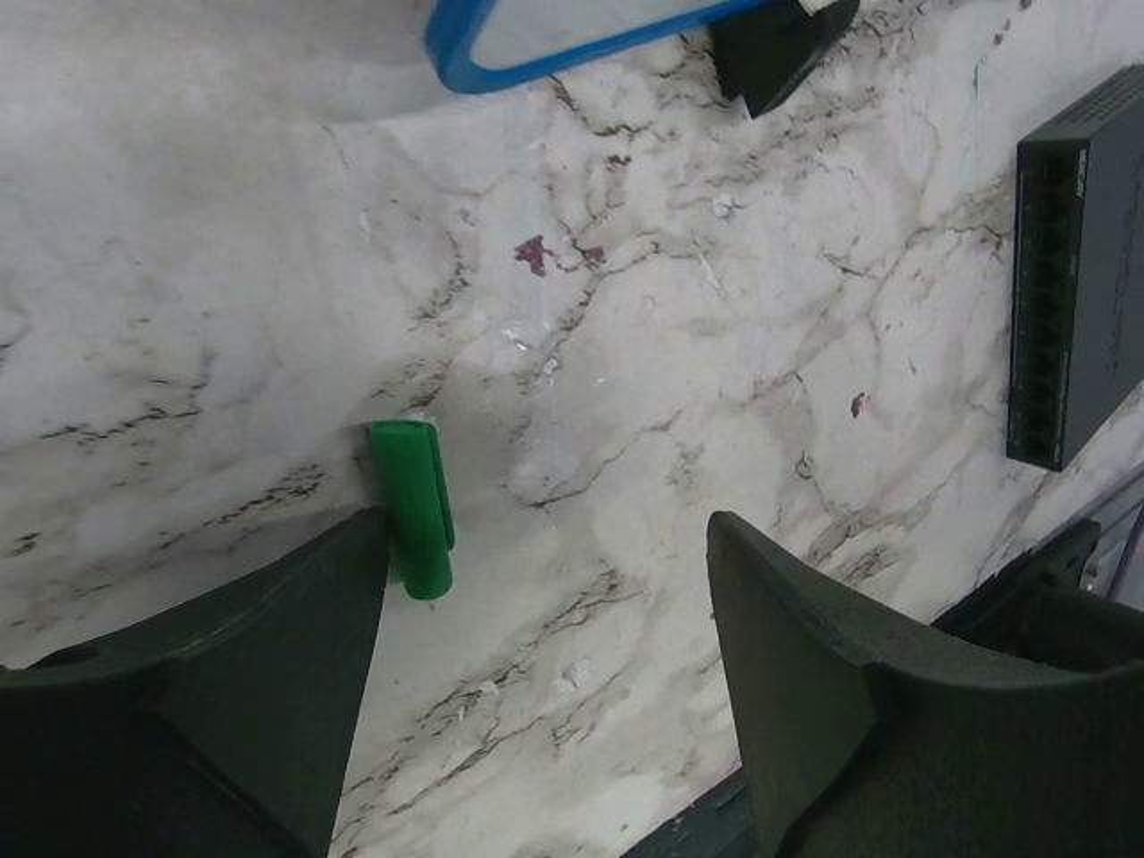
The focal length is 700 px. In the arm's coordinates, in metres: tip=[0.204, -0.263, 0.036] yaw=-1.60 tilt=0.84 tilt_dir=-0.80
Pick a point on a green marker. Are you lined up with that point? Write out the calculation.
Green marker: pixel (406, 451)
Going straight down, the gripper lands at: (486, 491)
Offset right in the picture ≈ -0.023 m
Offset up in the picture ≈ 0.017 m
Picture right, in the arm's axes = (cos(yaw), sin(yaw)) = (cos(-1.60), sin(-1.60)) = (-0.029, -1.000)
Picture up, in the arm's axes = (-sin(yaw), cos(yaw)) = (1.000, -0.029)
Move = offset right × picture right + offset up × picture up = -0.023 × (-0.029, -1.000) + 0.017 × (1.000, -0.029) = (0.018, 0.023) m
Goal = tip + move = (0.204, -0.263) + (0.018, 0.023) = (0.222, -0.240) m
Distance to move = √(0.018² + 0.023²) = 0.029 m
Lined up (within 0.02 m)? 0.029 ≥ 0.02, so no
